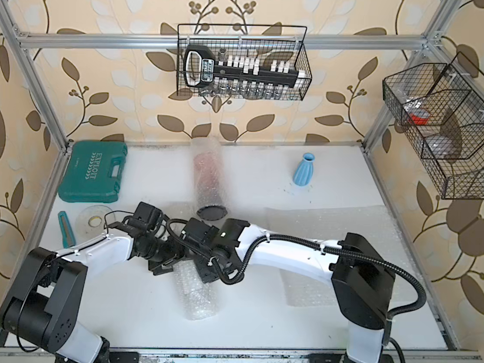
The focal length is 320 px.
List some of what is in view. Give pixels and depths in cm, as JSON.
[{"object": "green plastic tool case", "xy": [93, 172], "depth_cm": 108.0}, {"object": "black socket tool set", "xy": [234, 75], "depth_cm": 86.2}, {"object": "red item in basket", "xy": [412, 118], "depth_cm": 82.7}, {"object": "bubble wrapped red vase", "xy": [208, 157], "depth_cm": 105.9}]
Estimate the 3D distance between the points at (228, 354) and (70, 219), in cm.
61.4
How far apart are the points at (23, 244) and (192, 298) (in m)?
0.599
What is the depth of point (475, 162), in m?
0.749
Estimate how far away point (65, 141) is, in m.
1.248
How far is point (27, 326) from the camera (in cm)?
44.6
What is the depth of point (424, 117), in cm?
82.9
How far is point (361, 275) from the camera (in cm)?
50.9
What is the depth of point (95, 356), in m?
0.641
